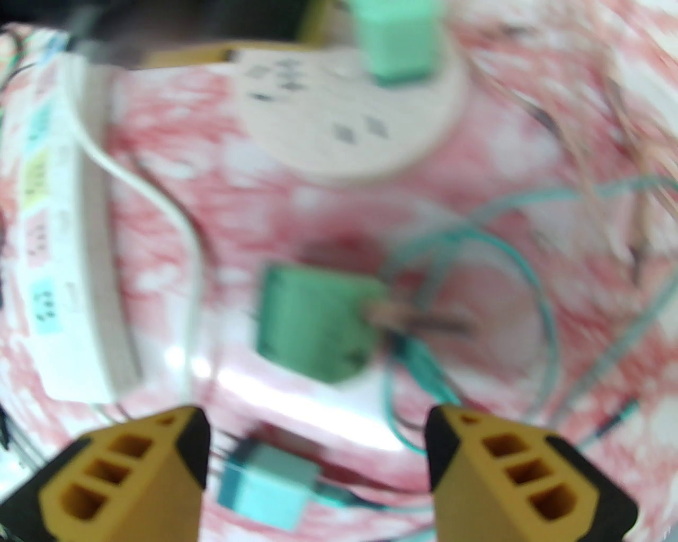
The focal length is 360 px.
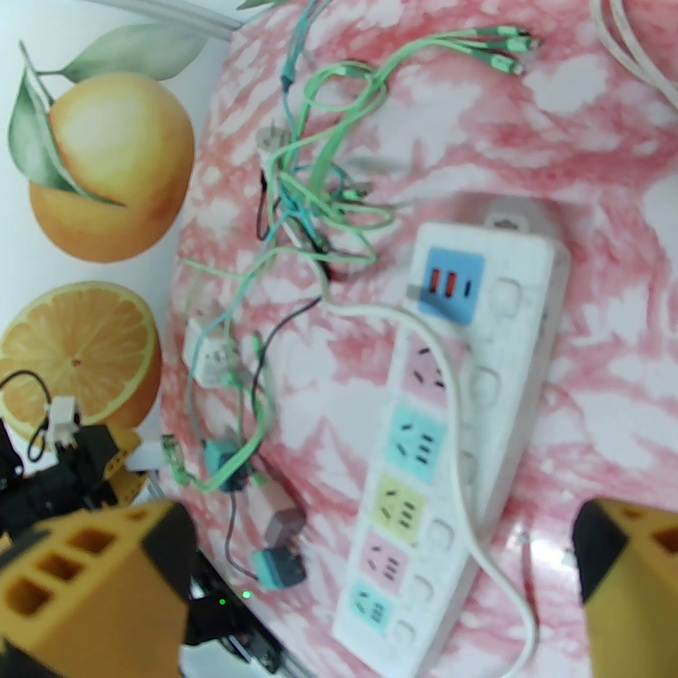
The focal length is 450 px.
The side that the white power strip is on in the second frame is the right.
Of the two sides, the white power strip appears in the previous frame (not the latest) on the left.
